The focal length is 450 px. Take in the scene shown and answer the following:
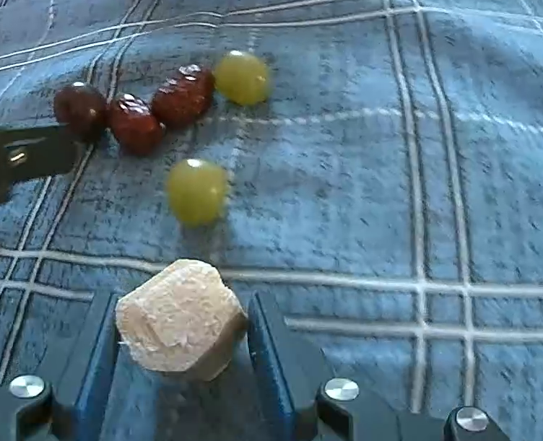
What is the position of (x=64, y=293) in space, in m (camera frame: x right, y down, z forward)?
(-0.075, 0.028, 0.150)

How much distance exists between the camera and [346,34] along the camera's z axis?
0.659 feet

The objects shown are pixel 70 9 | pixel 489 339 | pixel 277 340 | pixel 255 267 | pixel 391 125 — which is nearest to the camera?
pixel 277 340

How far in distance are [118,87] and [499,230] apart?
183mm

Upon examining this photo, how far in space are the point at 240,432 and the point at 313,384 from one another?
0.046 m

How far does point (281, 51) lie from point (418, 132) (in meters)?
0.079

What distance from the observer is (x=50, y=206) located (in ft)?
0.571

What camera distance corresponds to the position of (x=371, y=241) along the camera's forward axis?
145 millimetres

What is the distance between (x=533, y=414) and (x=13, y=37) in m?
0.366

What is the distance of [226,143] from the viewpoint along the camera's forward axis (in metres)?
0.177

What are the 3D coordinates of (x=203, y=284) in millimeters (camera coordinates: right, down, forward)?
(-17, 16, 111)

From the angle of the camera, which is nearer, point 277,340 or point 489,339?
point 277,340

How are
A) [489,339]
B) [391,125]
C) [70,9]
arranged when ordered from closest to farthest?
[489,339]
[391,125]
[70,9]

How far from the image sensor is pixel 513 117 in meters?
0.161

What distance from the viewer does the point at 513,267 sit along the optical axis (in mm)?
131

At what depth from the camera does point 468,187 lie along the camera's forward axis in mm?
148

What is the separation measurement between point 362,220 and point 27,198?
14.4 cm

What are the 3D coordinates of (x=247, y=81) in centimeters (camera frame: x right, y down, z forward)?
(-0.9, -5.7, 17.8)

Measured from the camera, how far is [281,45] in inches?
8.03

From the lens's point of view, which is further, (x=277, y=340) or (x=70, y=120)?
(x=70, y=120)

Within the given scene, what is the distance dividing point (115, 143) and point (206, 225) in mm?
66

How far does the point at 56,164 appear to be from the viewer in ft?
0.482

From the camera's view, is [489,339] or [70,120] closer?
[489,339]
